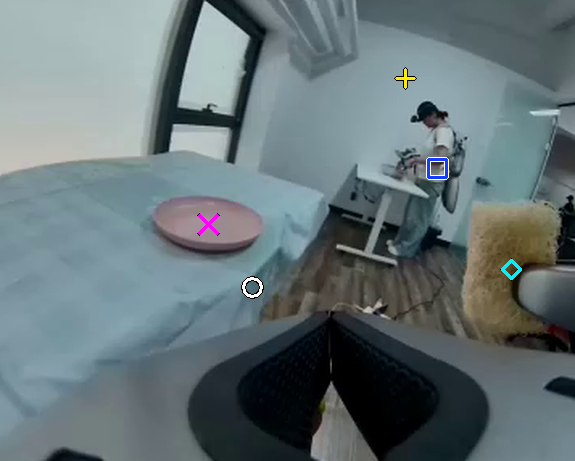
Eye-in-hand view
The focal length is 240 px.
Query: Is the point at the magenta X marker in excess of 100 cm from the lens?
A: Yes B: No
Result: B
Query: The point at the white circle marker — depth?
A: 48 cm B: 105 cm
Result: A
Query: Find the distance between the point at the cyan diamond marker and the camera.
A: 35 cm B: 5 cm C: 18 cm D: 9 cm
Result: D
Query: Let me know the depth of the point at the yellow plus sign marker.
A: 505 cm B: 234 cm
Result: B
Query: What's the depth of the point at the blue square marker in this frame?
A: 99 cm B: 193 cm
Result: B
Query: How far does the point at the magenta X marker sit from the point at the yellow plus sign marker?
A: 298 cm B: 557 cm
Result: A
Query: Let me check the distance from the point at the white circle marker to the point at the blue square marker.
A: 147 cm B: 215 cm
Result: B
